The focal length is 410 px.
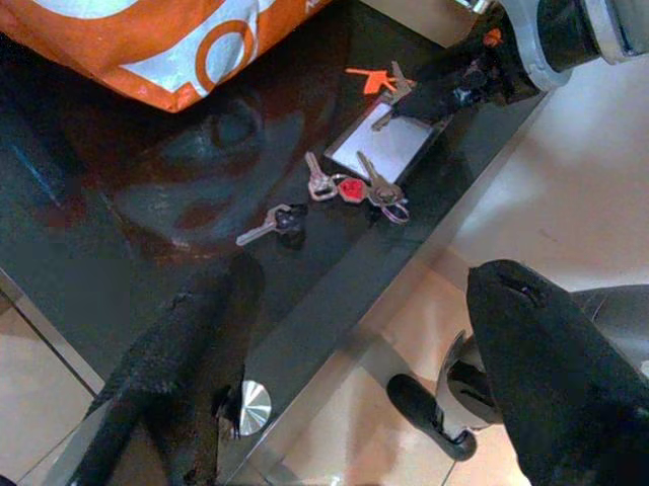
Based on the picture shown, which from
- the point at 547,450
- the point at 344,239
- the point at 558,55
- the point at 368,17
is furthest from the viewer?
the point at 368,17

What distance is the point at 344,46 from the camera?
395mm

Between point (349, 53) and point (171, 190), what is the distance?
216 mm

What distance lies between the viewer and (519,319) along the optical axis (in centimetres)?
7.7

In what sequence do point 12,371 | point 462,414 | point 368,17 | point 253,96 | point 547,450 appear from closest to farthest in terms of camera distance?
point 547,450
point 253,96
point 368,17
point 462,414
point 12,371

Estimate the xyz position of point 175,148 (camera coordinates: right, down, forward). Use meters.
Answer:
(-0.120, -0.075, 0.319)

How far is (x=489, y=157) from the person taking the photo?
1.113 feet

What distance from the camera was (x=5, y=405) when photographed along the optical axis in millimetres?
677

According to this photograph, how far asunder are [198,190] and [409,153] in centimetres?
16.5

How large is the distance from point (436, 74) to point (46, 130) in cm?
29.7

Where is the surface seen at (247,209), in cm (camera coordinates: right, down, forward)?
(-5.9, -2.5, 29.7)

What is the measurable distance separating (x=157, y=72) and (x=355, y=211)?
0.175 metres

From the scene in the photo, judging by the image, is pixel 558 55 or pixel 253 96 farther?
pixel 253 96

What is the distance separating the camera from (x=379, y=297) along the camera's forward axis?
279 mm

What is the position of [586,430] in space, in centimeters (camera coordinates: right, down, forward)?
(3.8, 2.8, 6.1)

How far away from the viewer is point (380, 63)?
38.6 centimetres

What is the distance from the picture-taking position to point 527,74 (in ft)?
0.810

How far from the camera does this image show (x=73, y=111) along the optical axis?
12.80 inches

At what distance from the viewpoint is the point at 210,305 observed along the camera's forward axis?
7.4cm

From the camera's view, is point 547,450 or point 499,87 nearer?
point 547,450

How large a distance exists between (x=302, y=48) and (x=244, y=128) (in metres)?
0.114

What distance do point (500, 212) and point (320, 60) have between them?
1.571ft

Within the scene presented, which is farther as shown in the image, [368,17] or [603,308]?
[368,17]
